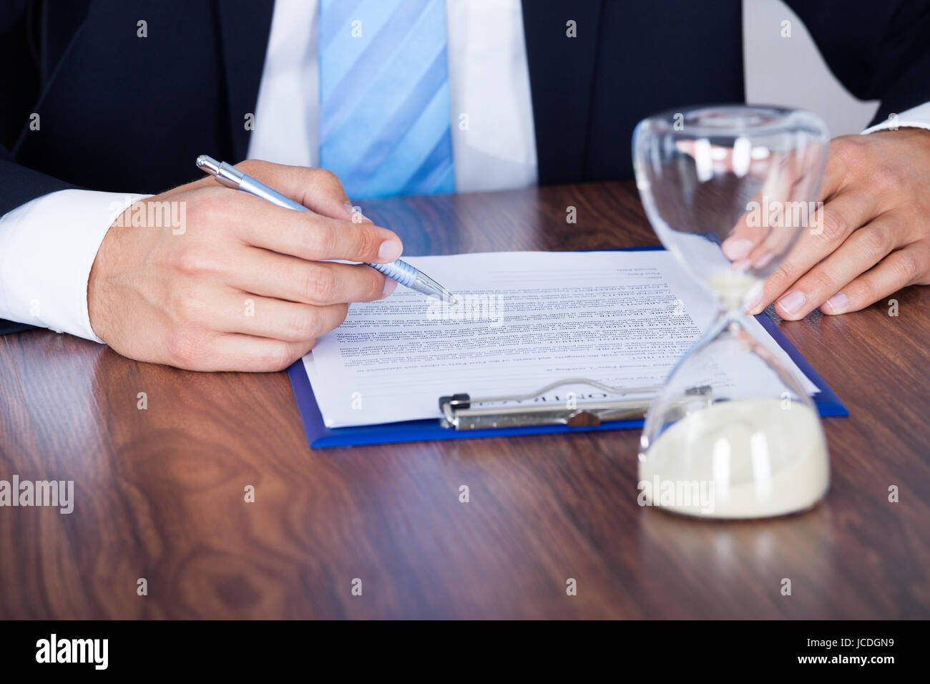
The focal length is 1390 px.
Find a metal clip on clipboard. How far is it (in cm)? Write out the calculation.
Pixel: (552, 413)
Edges: (443, 415), (710, 398)
Size in pixels = √((710 - 443)² + (415 - 398)²) = 268 px
Physical size ≈ 11.0 cm
Depth = focal length × physical size / size in pixels = 1390 × 11.0 / 268 = 57.1 cm
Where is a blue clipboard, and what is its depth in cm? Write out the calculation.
Pixel: (441, 433)
Edges: (306, 428), (818, 377)
Size in pixels = √((818 - 306)² + (428 - 377)²) = 515 px
Physical size ≈ 21.3 cm
Depth = focal length × physical size / size in pixels = 1390 × 21.3 / 515 = 57.5 cm
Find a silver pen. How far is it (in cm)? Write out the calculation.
Pixel: (288, 203)
Edges: (199, 157), (456, 302)
Size in pixels = √((456 - 199)² + (302 - 157)²) = 295 px
Physical size ≈ 13.8 cm
Depth = focal length × physical size / size in pixels = 1390 × 13.8 / 295 = 65.0 cm
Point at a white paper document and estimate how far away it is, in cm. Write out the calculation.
Pixel: (515, 332)
Edges: (303, 362), (753, 321)
Size in pixels = √((753 - 303)² + (362 - 321)²) = 452 px
Physical size ≈ 21.3 cm
Depth = focal length × physical size / size in pixels = 1390 × 21.3 / 452 = 65.5 cm
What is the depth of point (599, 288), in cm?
70.4
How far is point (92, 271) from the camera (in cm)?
67.8
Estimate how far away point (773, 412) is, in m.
0.517
